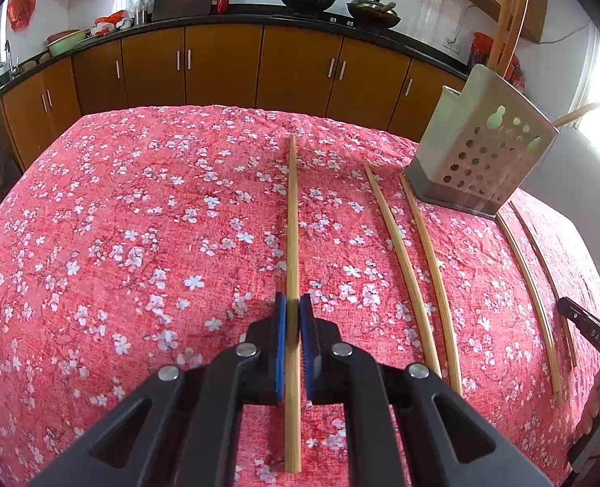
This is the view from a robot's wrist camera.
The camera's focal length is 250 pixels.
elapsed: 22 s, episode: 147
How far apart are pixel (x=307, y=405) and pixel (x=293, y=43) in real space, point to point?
approximately 1.288 m
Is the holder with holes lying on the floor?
No, it's on the table.
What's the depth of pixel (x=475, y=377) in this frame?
approximately 0.116 m
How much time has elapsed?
The elapsed time is 22 seconds.
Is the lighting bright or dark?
Bright, with daylight at right
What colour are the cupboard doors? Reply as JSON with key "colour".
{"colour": "brown"}
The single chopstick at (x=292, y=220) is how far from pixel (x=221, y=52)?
approximately 1.206 m
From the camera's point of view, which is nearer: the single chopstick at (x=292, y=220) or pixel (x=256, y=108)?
the single chopstick at (x=292, y=220)
